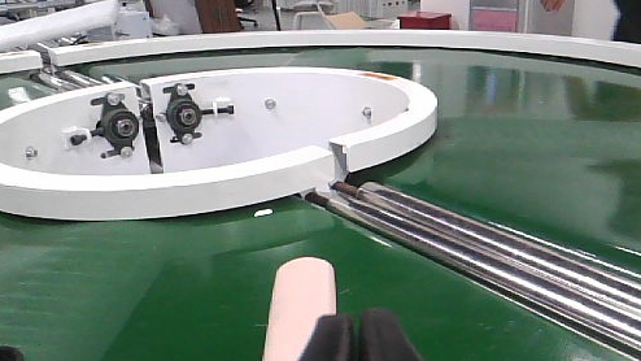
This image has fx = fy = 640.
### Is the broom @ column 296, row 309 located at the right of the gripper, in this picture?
No

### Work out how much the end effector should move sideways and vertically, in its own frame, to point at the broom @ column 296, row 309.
0.030 m to the left; 0.118 m down

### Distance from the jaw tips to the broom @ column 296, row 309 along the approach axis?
Approximately 0.215 m

